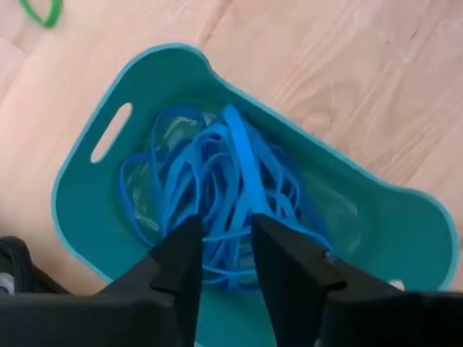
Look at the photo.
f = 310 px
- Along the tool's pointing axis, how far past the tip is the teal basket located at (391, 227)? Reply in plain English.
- Looking down the gripper's axis, the fingertips are behind the teal basket located at (391, 227) by 0.036 m.
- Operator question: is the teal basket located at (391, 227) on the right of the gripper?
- yes
